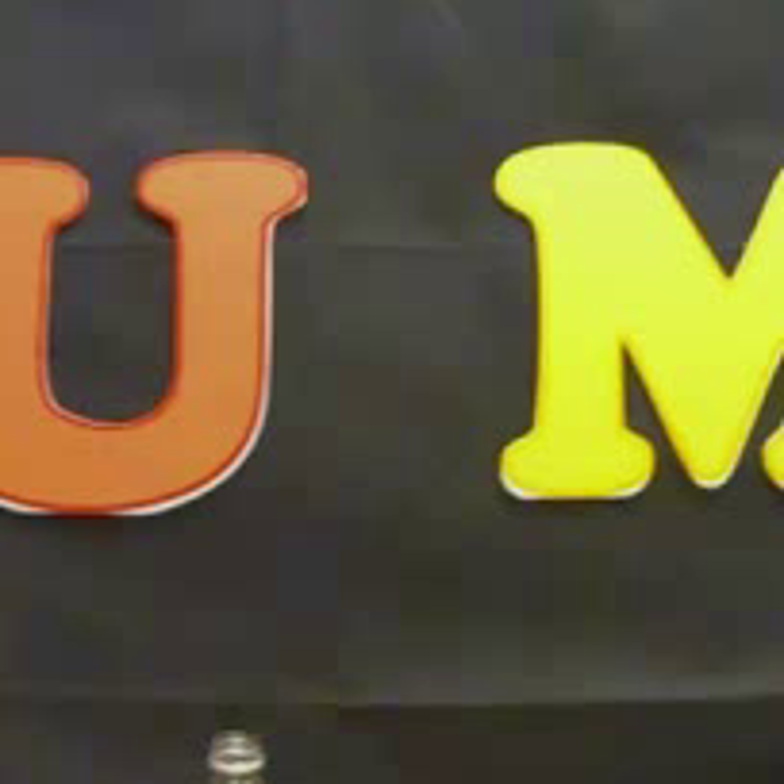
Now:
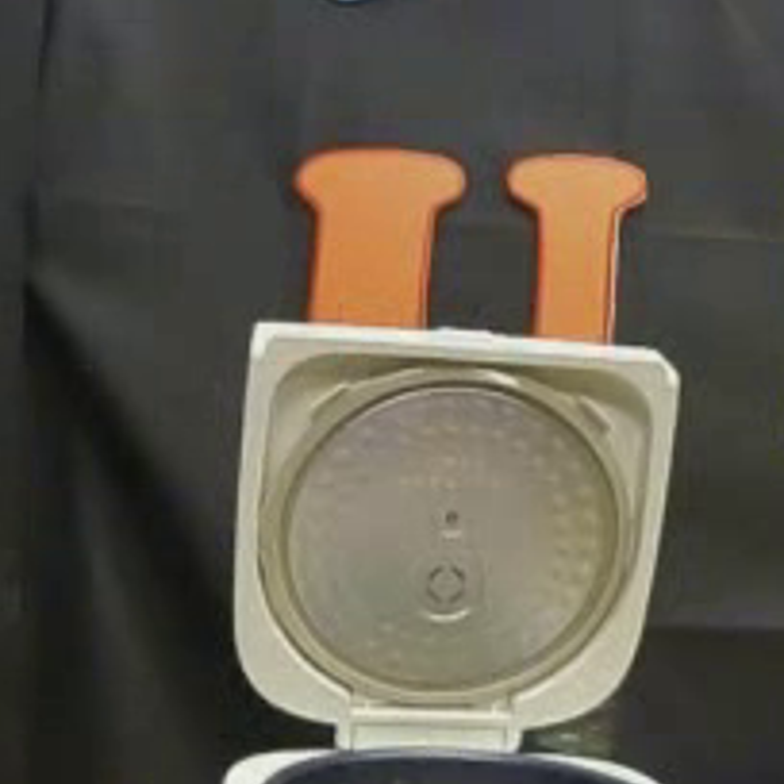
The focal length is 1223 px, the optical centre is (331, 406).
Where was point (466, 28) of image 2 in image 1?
[90, 3]
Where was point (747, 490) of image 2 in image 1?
[438, 544]
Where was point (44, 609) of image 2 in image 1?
out of view
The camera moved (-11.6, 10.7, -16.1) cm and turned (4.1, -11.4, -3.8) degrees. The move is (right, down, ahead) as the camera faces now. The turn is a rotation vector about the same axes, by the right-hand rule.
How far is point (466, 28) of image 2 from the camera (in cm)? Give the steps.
In image 1: (90, 3)
Lens distortion: too large to triangulate
Depth ≈ 111.3 cm
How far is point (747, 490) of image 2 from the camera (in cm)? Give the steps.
In image 1: (438, 544)
Lens distortion: too large to triangulate
Depth ≈ 100.2 cm
